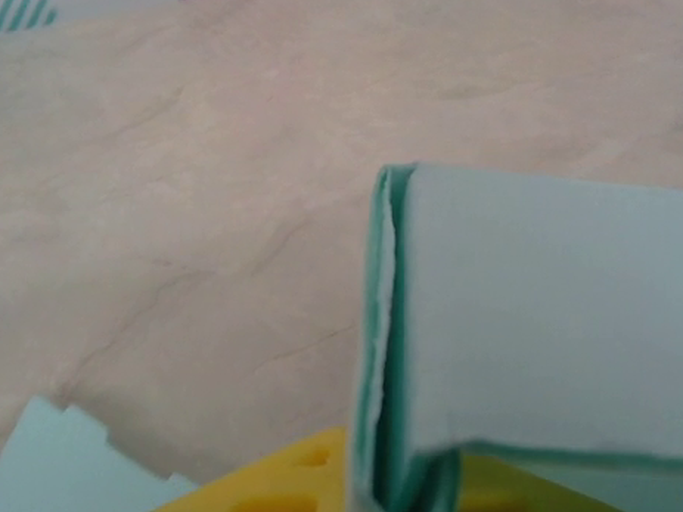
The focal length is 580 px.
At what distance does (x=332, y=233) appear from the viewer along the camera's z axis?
0.880 ft

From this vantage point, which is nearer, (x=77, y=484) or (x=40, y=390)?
(x=77, y=484)

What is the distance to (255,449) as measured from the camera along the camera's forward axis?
0.205m

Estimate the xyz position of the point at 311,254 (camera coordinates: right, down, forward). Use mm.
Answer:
(-13, -1, 261)

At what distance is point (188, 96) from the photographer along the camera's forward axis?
1.145 ft

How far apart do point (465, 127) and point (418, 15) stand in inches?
4.99

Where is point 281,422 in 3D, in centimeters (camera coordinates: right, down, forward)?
(-2.1, 6.0, 21.1)

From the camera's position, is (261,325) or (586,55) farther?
(586,55)

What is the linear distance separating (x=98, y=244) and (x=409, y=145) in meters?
0.161

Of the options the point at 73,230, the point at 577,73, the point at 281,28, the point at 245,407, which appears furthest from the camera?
the point at 281,28

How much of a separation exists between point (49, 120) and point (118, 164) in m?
0.068

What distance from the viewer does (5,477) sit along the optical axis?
200 mm

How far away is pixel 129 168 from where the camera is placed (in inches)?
12.17

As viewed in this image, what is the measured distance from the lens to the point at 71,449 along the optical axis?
19.3 centimetres

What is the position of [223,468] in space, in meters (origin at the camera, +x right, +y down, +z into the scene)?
(-0.040, 0.073, 0.202)

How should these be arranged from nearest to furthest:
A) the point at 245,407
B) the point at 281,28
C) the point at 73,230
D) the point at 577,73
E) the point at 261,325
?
the point at 245,407 < the point at 261,325 < the point at 73,230 < the point at 577,73 < the point at 281,28

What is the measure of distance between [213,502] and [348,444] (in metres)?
0.022

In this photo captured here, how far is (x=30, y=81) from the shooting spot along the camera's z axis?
1.219 ft

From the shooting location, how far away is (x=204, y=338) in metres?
0.237

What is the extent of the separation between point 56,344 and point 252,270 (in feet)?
0.275

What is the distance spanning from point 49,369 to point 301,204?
128 millimetres

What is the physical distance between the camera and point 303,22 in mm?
396

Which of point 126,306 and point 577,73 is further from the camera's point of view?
point 577,73
